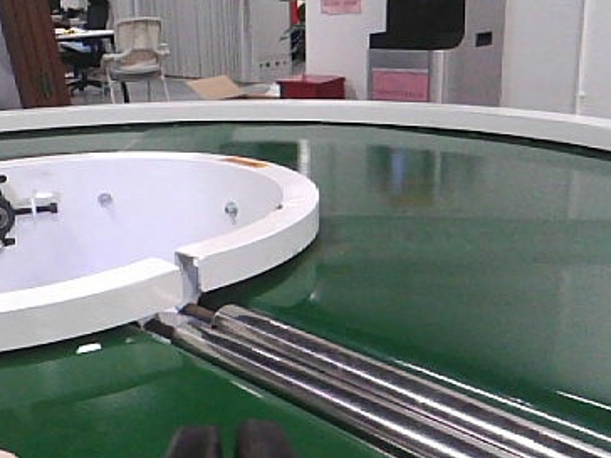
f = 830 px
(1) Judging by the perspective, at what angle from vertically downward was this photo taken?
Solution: 73°
